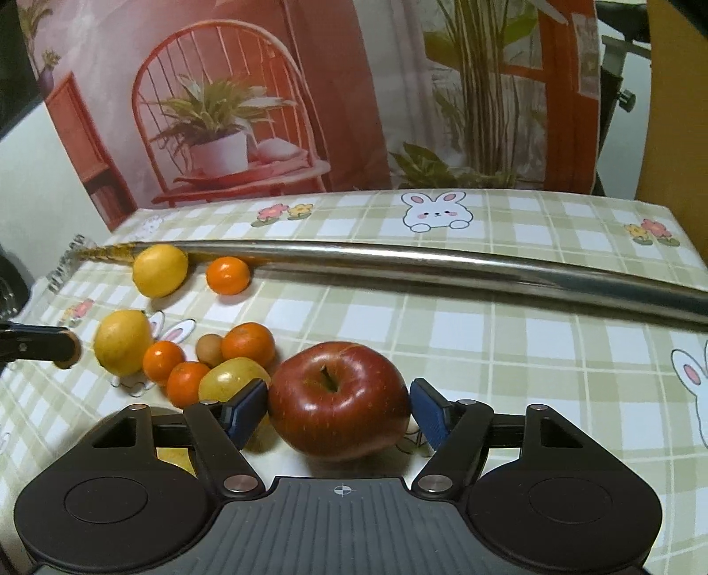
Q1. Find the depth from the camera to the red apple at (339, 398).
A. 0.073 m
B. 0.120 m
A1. B

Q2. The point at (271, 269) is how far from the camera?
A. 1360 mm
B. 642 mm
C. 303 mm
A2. C

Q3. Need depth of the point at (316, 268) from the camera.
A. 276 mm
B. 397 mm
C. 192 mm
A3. A

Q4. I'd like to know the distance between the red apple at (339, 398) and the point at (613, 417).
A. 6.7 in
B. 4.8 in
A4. A

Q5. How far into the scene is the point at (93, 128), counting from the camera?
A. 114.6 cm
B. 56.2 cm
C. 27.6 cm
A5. B

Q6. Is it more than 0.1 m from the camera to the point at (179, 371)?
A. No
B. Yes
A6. B

